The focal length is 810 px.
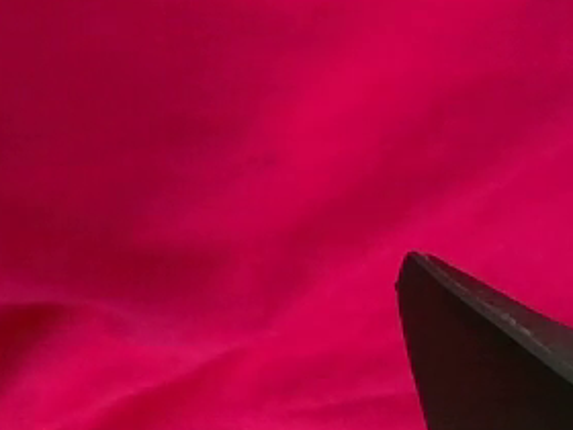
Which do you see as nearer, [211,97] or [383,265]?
[211,97]

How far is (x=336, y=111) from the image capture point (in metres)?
0.209

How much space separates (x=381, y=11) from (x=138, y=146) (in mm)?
69

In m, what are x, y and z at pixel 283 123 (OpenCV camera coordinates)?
(-0.002, -0.023, 0.203)

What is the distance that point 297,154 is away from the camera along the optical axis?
8.23 inches

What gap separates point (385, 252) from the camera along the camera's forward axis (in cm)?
23.4

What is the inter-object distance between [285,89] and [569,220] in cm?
11.2

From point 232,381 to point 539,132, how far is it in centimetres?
11.3

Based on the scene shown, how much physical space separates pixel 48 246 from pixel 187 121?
0.148ft

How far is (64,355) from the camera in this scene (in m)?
0.202

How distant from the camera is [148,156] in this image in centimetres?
19.3

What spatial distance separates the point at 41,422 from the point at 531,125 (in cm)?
15.8

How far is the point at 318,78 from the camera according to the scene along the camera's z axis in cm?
20.2

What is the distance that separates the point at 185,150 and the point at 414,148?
65 mm

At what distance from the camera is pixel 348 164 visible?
0.218m

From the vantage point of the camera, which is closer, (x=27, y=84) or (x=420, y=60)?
(x=27, y=84)

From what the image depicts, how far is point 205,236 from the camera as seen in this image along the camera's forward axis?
209mm

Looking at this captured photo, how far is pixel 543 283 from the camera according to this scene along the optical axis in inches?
10.74

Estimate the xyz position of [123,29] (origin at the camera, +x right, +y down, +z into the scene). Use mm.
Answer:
(-37, -42, 178)

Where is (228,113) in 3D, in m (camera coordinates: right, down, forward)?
(-0.015, -0.025, 0.195)
